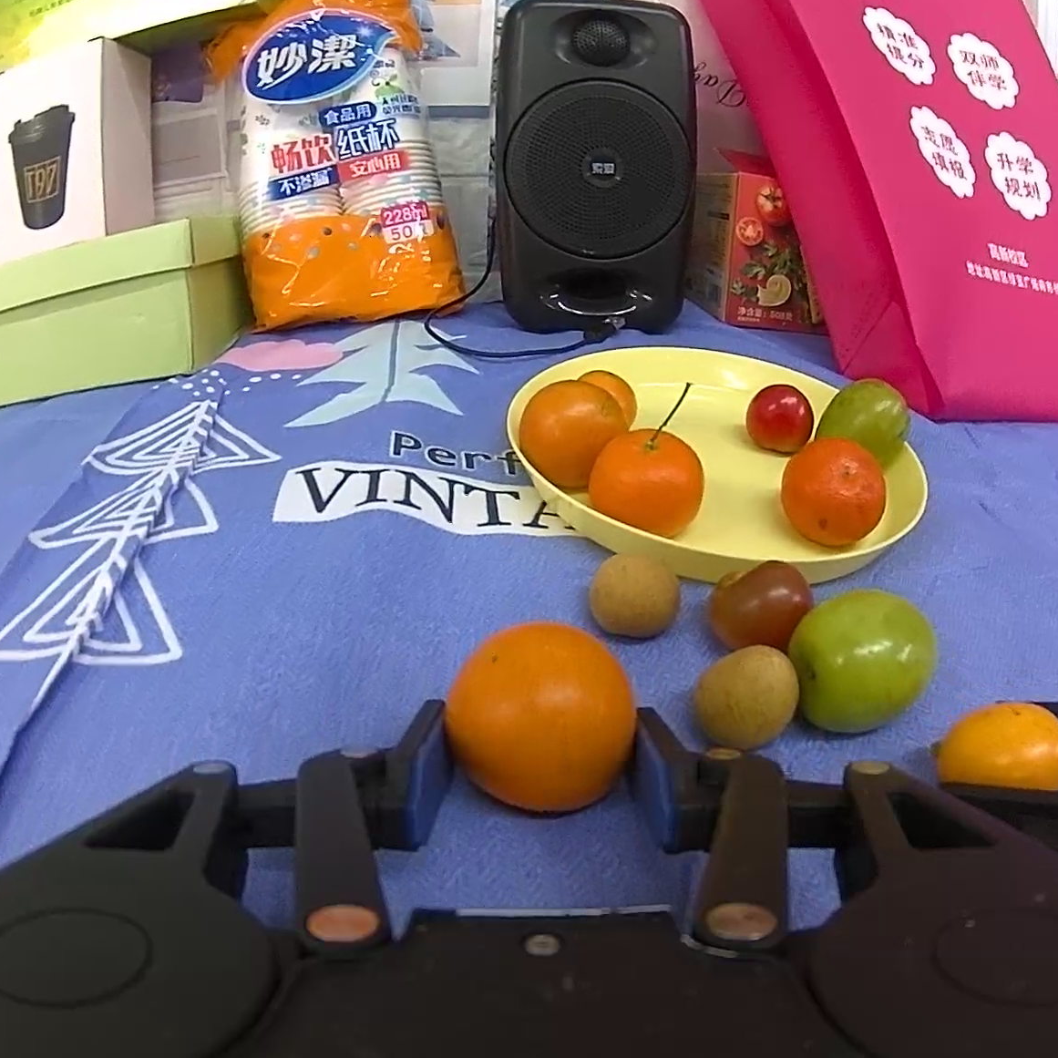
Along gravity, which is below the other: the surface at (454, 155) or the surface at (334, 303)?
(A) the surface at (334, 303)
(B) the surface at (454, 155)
A

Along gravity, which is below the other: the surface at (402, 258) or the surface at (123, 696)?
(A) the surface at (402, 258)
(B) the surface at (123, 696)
B

